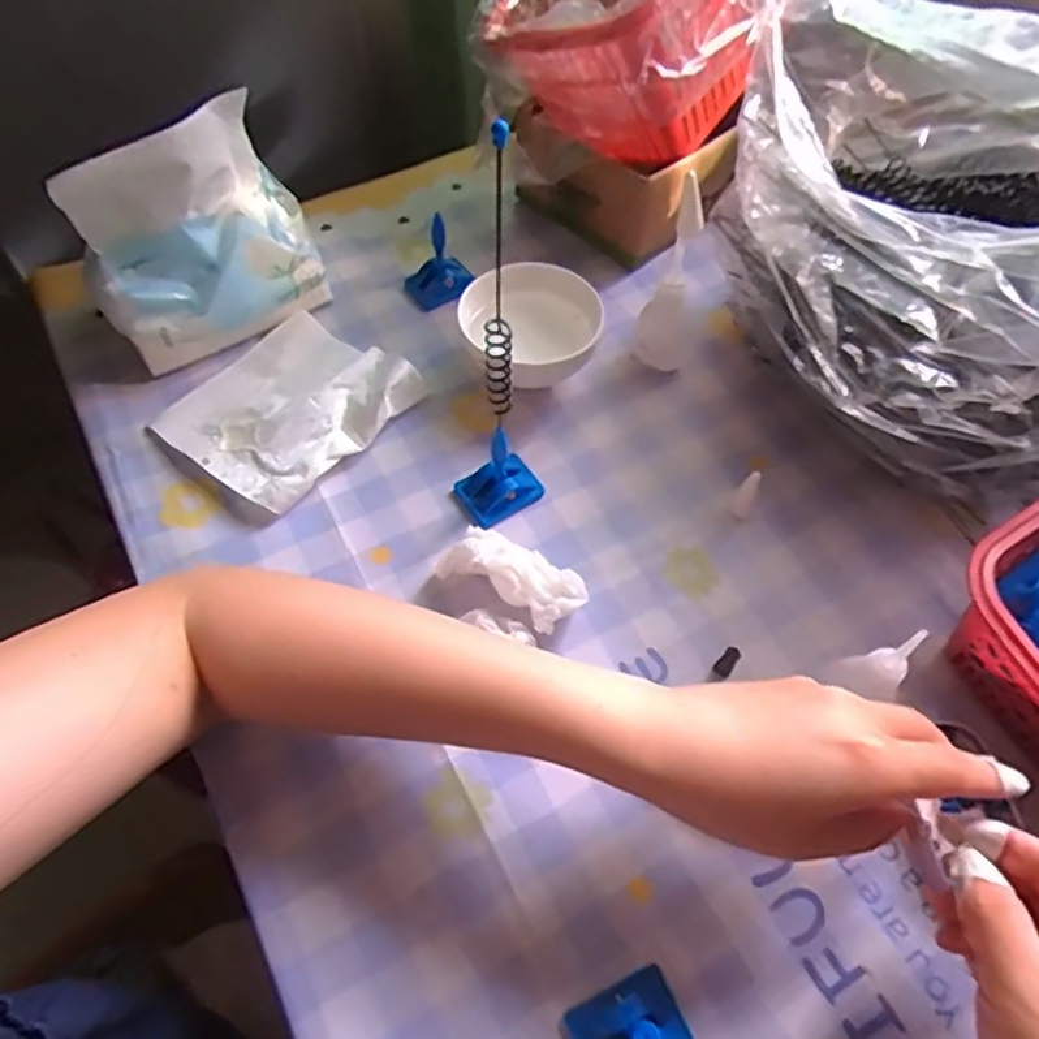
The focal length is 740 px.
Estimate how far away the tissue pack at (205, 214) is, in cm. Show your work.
Edge pixels: (144, 138), (238, 343)
Real size ≈ 13.7 cm
Apparent size = √((238 - 144)² + (343 - 138)²) = 226 px
Depth = focal length · real size / apparent size = 740 · 13.7 / 226 = 44.9 cm
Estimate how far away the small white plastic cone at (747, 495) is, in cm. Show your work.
Edge pixels: (756, 470), (737, 519)
Real size ≈ 3.0 cm
Apparent size = √((756 - 737)² + (519 - 470)²) = 53 px
Depth = focal length · real size / apparent size = 740 · 3.0 / 53 = 41.9 cm
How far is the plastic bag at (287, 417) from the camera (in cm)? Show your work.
Edge pixels: (221, 498), (400, 355)
Real size ≈ 14.1 cm
Apparent size = √((400 - 221)² + (498 - 355)²) = 229 px
Depth = focal length · real size / apparent size = 740 · 14.1 / 229 = 45.6 cm
